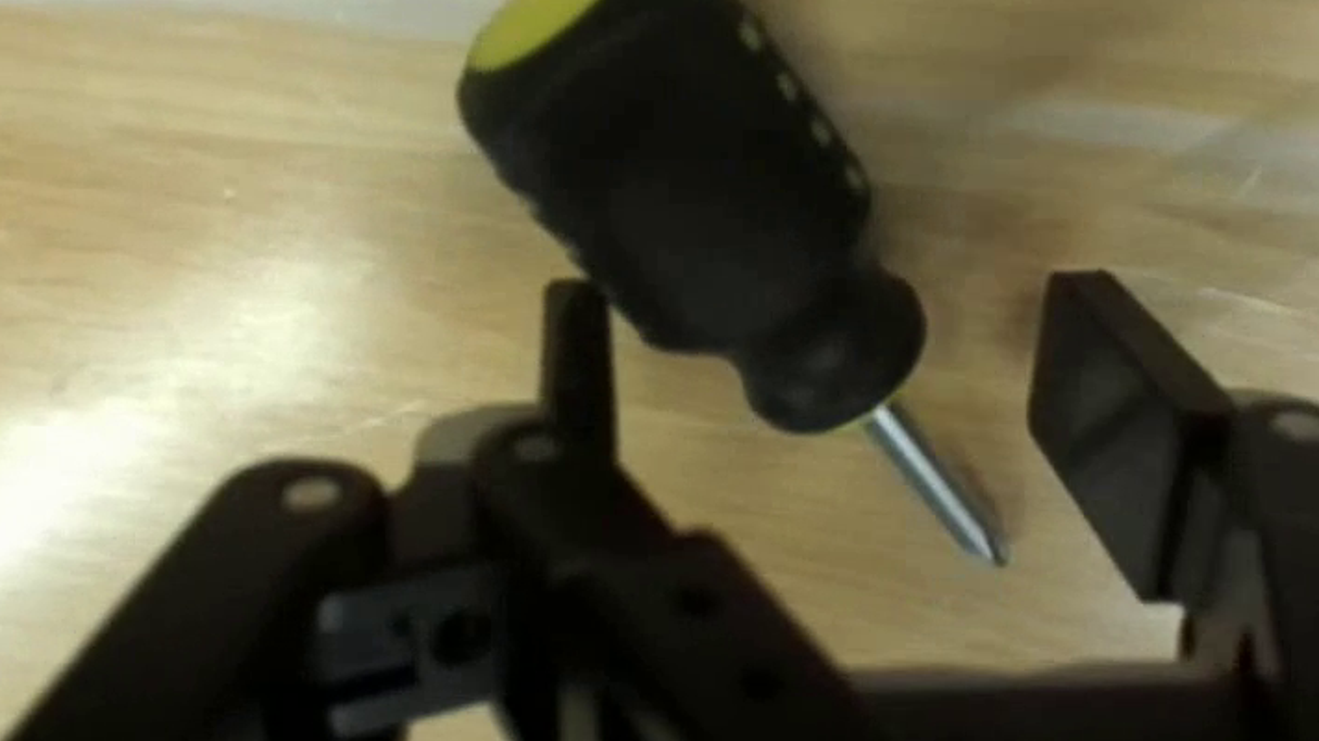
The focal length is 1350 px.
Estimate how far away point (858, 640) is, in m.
0.207
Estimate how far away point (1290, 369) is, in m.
0.180
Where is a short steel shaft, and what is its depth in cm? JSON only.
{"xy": [938, 484], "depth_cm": 18.6}
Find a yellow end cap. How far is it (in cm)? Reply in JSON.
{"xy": [551, 0], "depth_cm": 15.5}
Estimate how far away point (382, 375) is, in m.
0.196
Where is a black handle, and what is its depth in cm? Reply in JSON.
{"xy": [732, 204], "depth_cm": 15.4}
